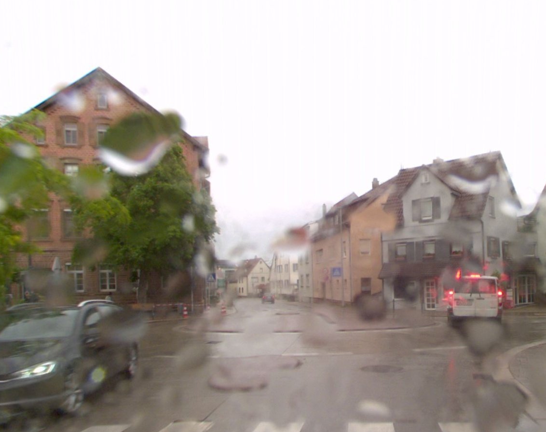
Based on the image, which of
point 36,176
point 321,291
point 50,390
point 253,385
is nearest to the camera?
point 50,390

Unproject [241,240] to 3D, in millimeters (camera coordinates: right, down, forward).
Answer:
(-2410, 2121, 40677)

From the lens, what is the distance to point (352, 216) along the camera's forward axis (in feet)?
129

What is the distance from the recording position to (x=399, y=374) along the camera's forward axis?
743 centimetres

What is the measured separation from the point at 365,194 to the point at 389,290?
20.8 m

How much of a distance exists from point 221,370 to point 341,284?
33.5 metres

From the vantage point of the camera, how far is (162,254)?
95.1 ft

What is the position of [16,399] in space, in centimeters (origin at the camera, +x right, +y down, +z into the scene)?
(-286, 206, 551)

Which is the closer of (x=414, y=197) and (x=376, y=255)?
(x=414, y=197)

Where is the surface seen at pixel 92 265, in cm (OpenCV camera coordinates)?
(-1136, 331, 3201)

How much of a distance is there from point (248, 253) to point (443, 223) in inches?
709

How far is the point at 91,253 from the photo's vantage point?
29365 millimetres

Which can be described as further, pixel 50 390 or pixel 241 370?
pixel 241 370

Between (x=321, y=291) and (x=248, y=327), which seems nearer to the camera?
(x=248, y=327)

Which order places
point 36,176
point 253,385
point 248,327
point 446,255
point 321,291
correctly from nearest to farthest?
point 253,385 < point 36,176 < point 248,327 < point 446,255 < point 321,291

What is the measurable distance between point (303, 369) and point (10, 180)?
21.1ft

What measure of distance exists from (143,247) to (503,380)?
24375mm

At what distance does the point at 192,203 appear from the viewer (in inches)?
1257

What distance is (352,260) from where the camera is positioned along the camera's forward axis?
124 feet

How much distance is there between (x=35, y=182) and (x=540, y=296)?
104 ft

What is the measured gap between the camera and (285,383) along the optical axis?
23.4 ft

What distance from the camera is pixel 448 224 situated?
27627 mm

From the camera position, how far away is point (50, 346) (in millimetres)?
5832
